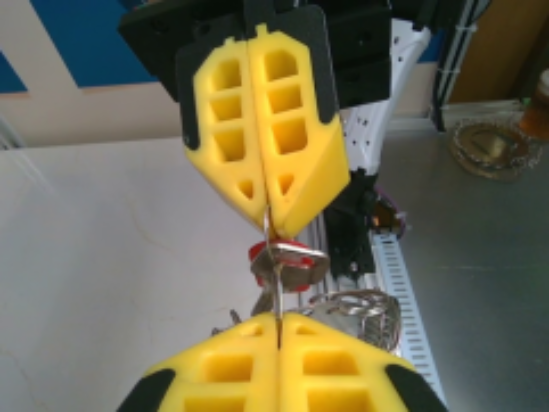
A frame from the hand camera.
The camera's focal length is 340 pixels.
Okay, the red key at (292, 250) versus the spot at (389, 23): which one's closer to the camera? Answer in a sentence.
The red key at (292, 250) sits closer.
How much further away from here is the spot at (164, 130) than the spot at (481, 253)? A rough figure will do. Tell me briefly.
Looks like 27 cm.
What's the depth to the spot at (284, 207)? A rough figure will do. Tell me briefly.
Somewhere near 10 cm.
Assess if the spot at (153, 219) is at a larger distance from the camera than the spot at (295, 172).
yes
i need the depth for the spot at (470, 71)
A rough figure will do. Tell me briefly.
Close to 92 cm.
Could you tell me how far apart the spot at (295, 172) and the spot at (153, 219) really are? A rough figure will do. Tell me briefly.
Estimated: 59 cm.
